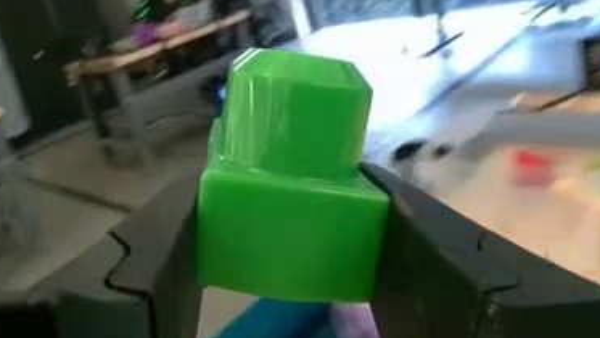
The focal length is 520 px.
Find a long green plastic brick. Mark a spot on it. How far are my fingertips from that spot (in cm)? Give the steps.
Where the fingertips would meet: pixel (285, 192), depth ≈ 11.0 cm
Long green plastic brick: pixel (291, 211), depth ≈ 8.5 cm
Ahead = object depth - fingertip depth = 8.5 - 11.0 = -2.5 cm
Right of the fingertips ≈ -0.1 cm
Down from the fingertips ≈ -0.1 cm
Straight-line distance = √(ahead² + right² + down²) = √((-2.5)² + (-0.1)² + (-0.1)²) = 2.5 cm
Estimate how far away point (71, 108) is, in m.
4.155
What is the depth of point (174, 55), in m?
3.999
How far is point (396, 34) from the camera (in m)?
5.113
